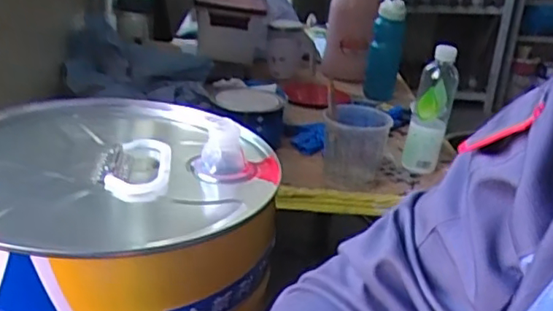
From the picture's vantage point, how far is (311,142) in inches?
42.14

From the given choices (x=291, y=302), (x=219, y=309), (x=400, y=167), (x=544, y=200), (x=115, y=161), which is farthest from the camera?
(x=400, y=167)

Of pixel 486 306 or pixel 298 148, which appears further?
pixel 298 148

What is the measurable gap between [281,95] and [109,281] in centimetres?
84.9

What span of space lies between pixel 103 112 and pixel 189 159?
0.376 feet

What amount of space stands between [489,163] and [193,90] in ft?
2.941

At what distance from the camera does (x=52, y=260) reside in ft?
1.054

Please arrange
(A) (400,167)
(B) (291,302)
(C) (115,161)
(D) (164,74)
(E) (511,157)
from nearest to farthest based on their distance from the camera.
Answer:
(E) (511,157) < (B) (291,302) < (C) (115,161) < (A) (400,167) < (D) (164,74)

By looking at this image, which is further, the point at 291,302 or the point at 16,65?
the point at 16,65

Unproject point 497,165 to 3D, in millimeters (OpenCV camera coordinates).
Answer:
(106, 5, 279)

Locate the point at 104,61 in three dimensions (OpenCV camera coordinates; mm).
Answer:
(-349, -190, 1187)

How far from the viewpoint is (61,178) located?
413 mm

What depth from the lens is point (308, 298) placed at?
1.093 ft

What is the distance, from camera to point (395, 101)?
128.5 centimetres

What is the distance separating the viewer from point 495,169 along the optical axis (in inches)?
10.93

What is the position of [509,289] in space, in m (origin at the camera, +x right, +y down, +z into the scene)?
(0.110, 0.063, 0.275)

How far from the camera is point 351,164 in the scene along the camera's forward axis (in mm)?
924

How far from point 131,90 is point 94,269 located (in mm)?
776

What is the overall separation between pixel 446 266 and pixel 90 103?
0.363m

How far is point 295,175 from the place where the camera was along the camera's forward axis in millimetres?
924

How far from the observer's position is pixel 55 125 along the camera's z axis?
498 millimetres

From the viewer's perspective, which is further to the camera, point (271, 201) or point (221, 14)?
point (221, 14)

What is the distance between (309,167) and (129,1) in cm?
62.5
